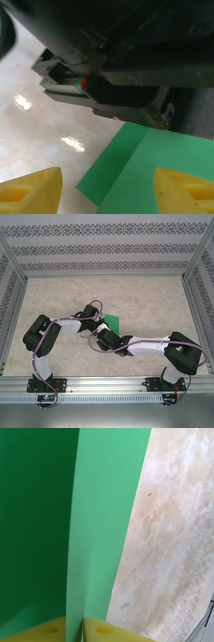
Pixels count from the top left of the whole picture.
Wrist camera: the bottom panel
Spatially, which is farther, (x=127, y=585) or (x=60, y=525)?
(x=127, y=585)

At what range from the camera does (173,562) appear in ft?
0.82

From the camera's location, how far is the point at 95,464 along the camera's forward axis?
10.3 cm

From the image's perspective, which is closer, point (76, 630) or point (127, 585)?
point (76, 630)

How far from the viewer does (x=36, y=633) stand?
0.07 meters

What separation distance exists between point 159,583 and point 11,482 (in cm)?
19.3

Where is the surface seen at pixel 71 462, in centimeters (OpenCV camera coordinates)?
(-1.4, -2.8, 9.2)

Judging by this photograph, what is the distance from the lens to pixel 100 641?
0.07 meters

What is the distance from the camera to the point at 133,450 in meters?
0.13

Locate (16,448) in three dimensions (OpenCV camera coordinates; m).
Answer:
(-0.028, -0.027, 0.073)

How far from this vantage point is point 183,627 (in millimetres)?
427

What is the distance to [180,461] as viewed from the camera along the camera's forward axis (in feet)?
0.60

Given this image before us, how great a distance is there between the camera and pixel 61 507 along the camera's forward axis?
96 mm

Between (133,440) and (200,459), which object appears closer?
(133,440)

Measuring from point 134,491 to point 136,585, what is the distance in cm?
8.0

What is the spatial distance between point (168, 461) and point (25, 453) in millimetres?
115

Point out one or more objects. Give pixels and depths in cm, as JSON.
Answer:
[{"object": "paper", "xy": [13, 515], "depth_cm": 7.9}, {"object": "pale marbled table", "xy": [177, 515], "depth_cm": 21.5}]

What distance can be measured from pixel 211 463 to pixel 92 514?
17.9cm
